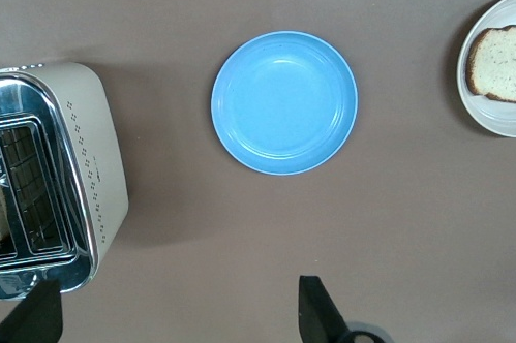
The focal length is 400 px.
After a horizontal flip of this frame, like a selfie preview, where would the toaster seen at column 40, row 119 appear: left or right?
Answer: right
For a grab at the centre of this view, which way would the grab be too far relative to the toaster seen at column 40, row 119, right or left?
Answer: right
